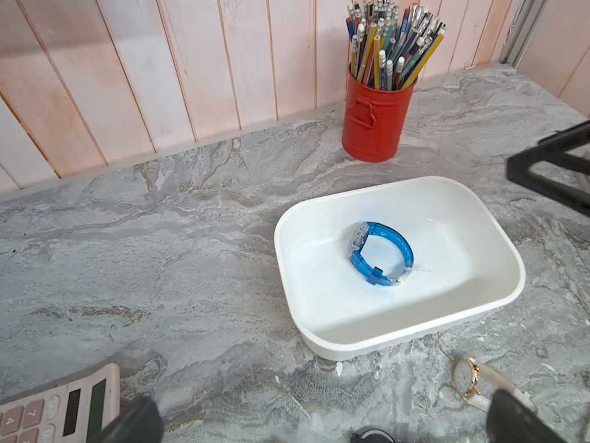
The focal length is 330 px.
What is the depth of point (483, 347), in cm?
35.0
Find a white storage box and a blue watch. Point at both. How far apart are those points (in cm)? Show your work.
White storage box: pixel (353, 318), depth ≈ 35.9 cm
Blue watch: pixel (366, 229), depth ≈ 38.6 cm
Gap across the image ≈ 9.0 cm
Depth gap = 38.6 - 35.9 = 2.7 cm
Distance = sqrt(gap across the image^2 + depth gap^2) = sqrt(9.0^2 + 2.7^2) = 9.4 cm
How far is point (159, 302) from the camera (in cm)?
36.5
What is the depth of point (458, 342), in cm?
35.2
